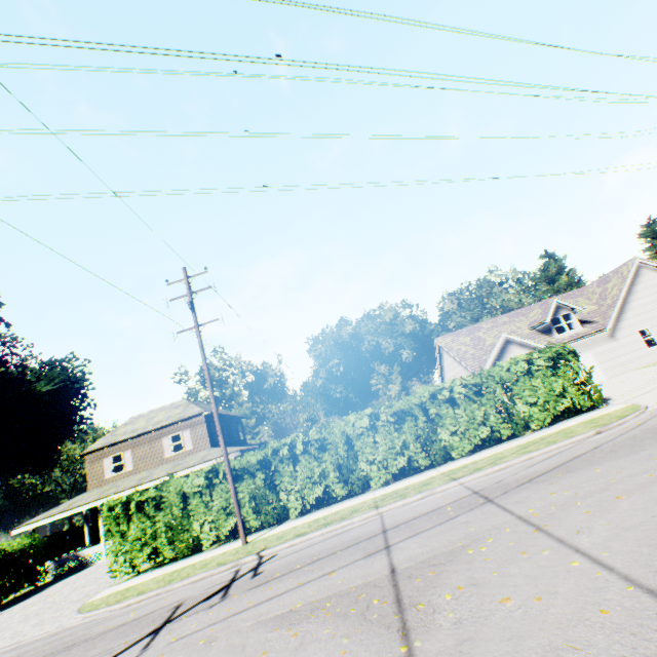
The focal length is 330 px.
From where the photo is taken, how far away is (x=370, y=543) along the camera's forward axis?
7977 mm

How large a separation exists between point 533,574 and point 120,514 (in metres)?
15.7

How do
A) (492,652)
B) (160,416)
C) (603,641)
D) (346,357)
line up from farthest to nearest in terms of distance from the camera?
(346,357), (160,416), (492,652), (603,641)

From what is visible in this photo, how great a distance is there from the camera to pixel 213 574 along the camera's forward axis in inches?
398

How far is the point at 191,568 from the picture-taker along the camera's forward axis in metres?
11.3

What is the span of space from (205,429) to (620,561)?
27.3m

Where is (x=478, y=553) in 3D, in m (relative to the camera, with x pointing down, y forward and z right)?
(3.87, 5.64, 2.58)

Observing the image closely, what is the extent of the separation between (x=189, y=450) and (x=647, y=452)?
27.7 meters

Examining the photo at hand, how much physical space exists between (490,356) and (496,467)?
50.8 ft

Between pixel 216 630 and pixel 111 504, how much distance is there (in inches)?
424

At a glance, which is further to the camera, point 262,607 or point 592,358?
point 592,358

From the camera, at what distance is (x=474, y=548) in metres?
5.87

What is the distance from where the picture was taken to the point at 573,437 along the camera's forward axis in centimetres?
1066

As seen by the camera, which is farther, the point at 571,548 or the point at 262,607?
the point at 262,607

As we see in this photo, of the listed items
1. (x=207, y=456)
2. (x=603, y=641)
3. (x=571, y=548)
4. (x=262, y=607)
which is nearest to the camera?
(x=603, y=641)

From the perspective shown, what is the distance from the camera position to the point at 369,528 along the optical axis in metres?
9.22

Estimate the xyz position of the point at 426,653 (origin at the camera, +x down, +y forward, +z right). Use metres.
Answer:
(3.76, 3.80, 1.13)

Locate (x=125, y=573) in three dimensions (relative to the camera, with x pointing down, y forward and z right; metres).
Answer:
(10.28, 13.80, -8.52)

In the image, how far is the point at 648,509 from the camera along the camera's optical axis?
5.13 m

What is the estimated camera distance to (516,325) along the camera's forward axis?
28594 mm

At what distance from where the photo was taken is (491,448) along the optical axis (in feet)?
44.9

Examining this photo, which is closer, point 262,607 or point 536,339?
point 262,607

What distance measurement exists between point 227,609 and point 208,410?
77.4 feet
